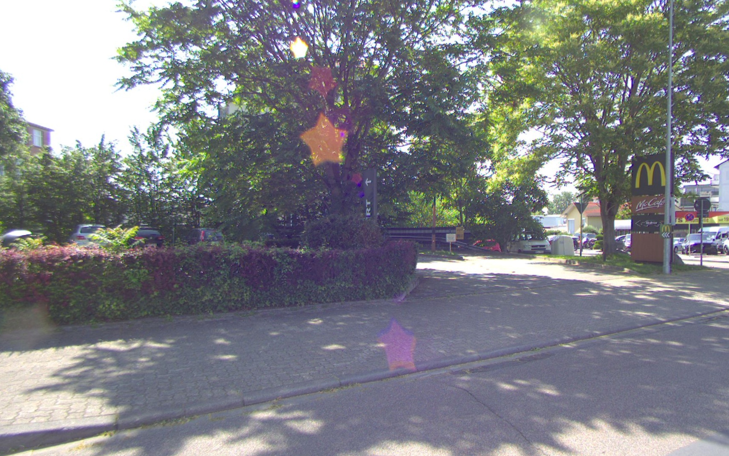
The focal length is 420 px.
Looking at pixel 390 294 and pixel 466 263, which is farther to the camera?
pixel 466 263

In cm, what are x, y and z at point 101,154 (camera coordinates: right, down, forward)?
(-1720, -463, 2786)

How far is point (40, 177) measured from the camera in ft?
85.0

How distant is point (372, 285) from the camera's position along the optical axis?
28.2 feet

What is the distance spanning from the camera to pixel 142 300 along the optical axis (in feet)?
21.4

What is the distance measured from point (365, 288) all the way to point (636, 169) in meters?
14.6

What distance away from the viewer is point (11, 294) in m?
5.70

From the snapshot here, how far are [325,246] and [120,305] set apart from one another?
351 cm

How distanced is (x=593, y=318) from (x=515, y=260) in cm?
1220

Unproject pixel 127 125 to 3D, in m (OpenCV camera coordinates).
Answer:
(-14.83, -6.15, 26.68)

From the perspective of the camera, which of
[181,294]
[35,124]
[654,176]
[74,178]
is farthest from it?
[35,124]

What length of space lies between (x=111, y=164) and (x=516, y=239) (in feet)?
86.8

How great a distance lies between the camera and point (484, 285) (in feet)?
34.6

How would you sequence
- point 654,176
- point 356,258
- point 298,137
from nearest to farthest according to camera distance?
point 356,258 < point 298,137 < point 654,176

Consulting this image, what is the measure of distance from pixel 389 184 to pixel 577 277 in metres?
6.48

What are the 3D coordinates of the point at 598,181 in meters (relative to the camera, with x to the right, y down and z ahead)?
(10.79, -2.03, 18.89)

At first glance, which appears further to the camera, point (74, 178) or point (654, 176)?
point (74, 178)

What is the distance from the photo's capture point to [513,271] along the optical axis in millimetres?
14614

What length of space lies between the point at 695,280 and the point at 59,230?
34.0 meters

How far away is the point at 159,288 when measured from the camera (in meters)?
6.60

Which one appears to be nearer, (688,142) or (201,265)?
(201,265)

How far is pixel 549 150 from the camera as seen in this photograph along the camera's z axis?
61.2ft

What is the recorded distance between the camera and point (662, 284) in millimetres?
11459
